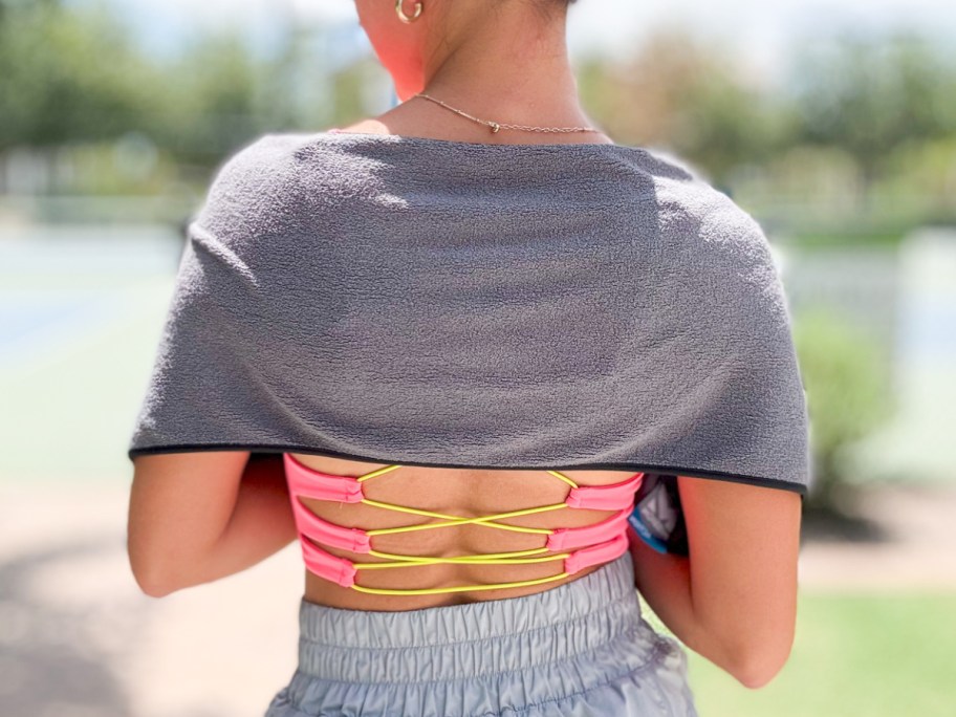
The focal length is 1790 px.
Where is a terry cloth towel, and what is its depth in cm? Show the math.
Location: (480, 316)
Edge pixels: (176, 289), (789, 337)
Size in pixels = sqrt((789 - 176)^2 + (337 - 289)^2) = 615 px
Actual size: about 42.6 cm
Depth = focal length * actual size / size in pixels = 1790 * 42.6 / 615 = 124.0 cm
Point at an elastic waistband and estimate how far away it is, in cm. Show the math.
Location: (478, 634)
Edge pixels: (299, 653), (638, 615)
Size in pixels = sqrt((638 - 299)^2 + (653 - 615)^2) = 341 px
Actual size: about 25.7 cm
Depth = focal length * actual size / size in pixels = 1790 * 25.7 / 341 = 134.9 cm
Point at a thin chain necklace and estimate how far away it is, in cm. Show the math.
Location: (498, 124)
Edge pixels: (412, 96), (599, 130)
Size in pixels = sqrt((599 - 412)^2 + (130 - 96)^2) = 190 px
Actual size: about 13.5 cm
Depth = focal length * actual size / size in pixels = 1790 * 13.5 / 190 = 127.2 cm
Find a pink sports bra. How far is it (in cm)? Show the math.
Location: (359, 541)
Edge pixels: (296, 525), (626, 535)
Size in pixels = sqrt((626 - 296)^2 + (535 - 525)^2) = 330 px
Actual size: about 25.1 cm
Depth = focal length * actual size / size in pixels = 1790 * 25.1 / 330 = 136.1 cm
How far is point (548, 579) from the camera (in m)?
1.361
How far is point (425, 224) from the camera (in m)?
1.217
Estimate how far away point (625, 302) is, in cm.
123.0
